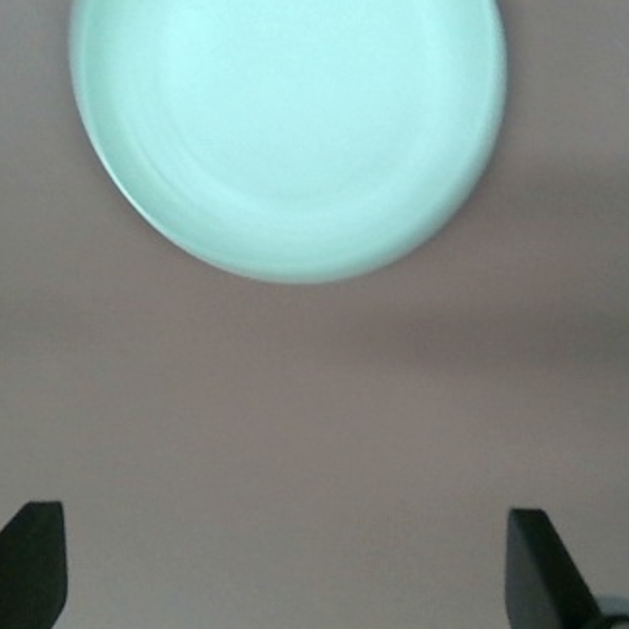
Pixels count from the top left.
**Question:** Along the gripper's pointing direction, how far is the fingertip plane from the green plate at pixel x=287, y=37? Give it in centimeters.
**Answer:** 27.0 cm or so.

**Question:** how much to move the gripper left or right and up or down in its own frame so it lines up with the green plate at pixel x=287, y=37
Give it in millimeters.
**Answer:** Move the gripper 17 mm to the left and 146 mm up.

